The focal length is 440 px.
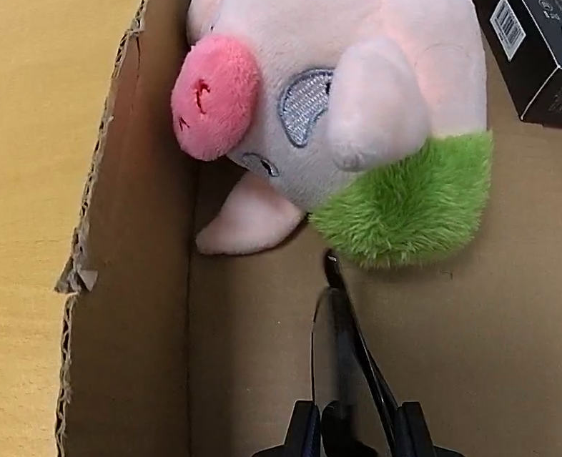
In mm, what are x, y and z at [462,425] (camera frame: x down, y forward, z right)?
(71, 138, 65)

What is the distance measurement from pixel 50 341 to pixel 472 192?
6.77 inches

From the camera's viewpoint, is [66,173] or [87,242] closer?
[87,242]

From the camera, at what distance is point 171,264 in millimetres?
145

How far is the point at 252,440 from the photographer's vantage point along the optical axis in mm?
142

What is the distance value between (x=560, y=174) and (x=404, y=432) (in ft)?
0.521

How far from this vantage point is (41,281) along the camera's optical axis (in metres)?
0.178

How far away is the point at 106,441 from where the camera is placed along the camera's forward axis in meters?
0.087

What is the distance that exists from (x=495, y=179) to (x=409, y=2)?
10.3cm

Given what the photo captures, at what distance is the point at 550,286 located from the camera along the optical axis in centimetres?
15.9

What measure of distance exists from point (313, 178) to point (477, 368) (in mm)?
95

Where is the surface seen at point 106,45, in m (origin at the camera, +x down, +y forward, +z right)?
(-0.114, 0.238, -0.109)

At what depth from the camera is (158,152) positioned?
13.4 cm

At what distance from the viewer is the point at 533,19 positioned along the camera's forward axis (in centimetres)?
16.9

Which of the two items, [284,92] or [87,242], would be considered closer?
[87,242]

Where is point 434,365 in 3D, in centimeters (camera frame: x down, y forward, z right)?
(5.0, 14.9, 5.6)

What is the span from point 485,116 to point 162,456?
143mm

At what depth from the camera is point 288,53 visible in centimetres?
10.7

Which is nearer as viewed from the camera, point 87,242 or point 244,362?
point 87,242

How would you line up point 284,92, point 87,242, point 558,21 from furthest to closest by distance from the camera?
point 558,21
point 284,92
point 87,242

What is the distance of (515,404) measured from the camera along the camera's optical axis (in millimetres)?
140

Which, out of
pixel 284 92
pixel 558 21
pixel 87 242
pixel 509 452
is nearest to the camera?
pixel 87 242

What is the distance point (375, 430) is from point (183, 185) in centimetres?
11.2
